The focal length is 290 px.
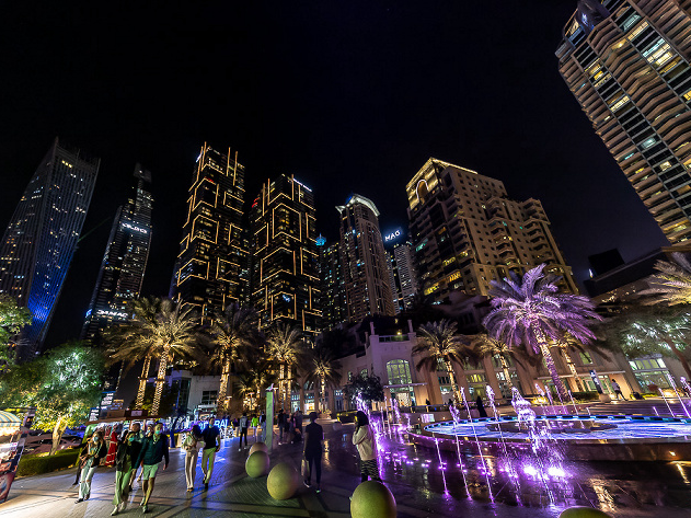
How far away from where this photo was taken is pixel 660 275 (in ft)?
79.4

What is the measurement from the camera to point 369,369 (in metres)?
44.2

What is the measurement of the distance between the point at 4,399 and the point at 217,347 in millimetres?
15935

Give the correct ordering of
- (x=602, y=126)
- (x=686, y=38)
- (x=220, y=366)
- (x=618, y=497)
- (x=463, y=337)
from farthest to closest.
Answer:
(x=602, y=126), (x=686, y=38), (x=463, y=337), (x=220, y=366), (x=618, y=497)

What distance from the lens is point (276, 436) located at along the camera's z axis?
23.0m

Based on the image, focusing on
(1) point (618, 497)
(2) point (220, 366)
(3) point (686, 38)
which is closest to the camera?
(1) point (618, 497)

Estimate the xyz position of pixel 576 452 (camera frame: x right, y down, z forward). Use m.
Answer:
(7.18, 6.07, 9.41)

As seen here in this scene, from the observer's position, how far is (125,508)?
21.7 feet

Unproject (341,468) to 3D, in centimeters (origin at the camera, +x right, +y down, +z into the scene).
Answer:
(-21, 741, 1024)

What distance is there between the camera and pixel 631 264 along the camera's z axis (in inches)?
2270

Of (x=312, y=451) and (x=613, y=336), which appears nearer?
(x=312, y=451)

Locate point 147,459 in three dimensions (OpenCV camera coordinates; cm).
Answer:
(-494, 495, 690)

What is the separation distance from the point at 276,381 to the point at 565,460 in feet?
126

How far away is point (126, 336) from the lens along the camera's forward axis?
24563 mm

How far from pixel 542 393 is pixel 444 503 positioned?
118ft

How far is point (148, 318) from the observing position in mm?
25473

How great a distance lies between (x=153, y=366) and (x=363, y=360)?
47.1 m

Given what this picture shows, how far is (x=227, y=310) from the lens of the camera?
105ft

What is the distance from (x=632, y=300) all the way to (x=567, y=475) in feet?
142

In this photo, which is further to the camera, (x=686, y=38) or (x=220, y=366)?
(x=686, y=38)

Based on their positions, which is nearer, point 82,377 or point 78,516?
point 78,516

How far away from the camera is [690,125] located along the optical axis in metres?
67.0

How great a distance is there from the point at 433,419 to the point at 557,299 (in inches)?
563
